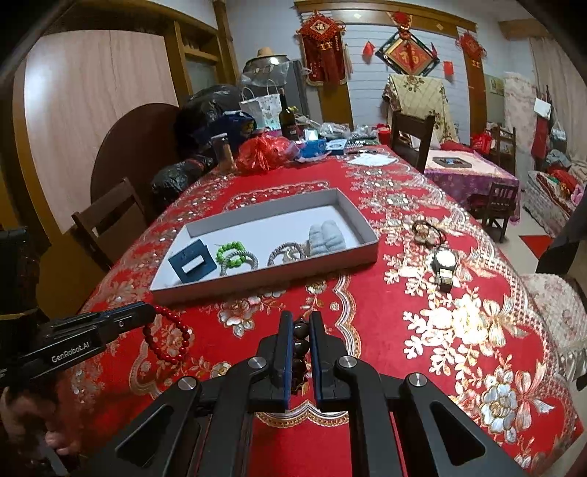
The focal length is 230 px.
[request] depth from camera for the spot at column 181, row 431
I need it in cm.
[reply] ~4.3 cm
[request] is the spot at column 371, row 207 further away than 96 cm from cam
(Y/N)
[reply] N
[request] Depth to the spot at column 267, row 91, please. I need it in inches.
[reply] ~62.5 in
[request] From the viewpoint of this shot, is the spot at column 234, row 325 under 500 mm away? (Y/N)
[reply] Y
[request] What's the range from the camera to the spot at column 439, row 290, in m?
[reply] ~0.237 m
